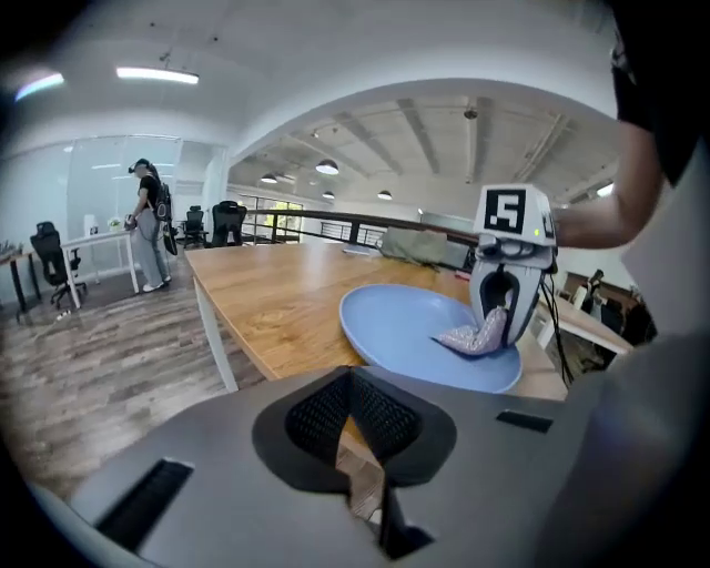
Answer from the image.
(1) The spot at pixel (427, 409) is how far from the camera?
[A] 2.6 cm
[B] 1.3 cm
[C] 5.2 cm
Solution: C
(2) The spot at pixel (430, 148) is how far from the camera?
[A] 115.7 cm
[B] 351.4 cm
[C] 201.7 cm
[D] 66.4 cm
Solution: B
(3) The spot at pixel (213, 242) is how far from the camera?
[A] 182.1 cm
[B] 85.2 cm
Solution: A
(4) The spot at pixel (374, 251) is how far from the camera?
[A] 98.5 cm
[B] 50.4 cm
Solution: A
(5) The spot at pixel (285, 382) is how far from the camera?
[A] 16.0 cm
[B] 7.7 cm
Solution: B
(6) The spot at pixel (210, 204) is how far from the camera?
[A] 61.9 cm
[B] 134.8 cm
[C] 293.4 cm
Solution: C
(7) Distance of the spot at pixel (264, 346) from the lens?
[A] 16.7 cm
[B] 25.4 cm
[C] 11.0 cm
Solution: A
(8) In the actual world, the spot at pixel (264, 346) is how far from the spot at pixel (285, 382)?
[A] 33.5 cm
[B] 11.1 cm
[C] 16.0 cm
[D] 23.2 cm
Solution: B
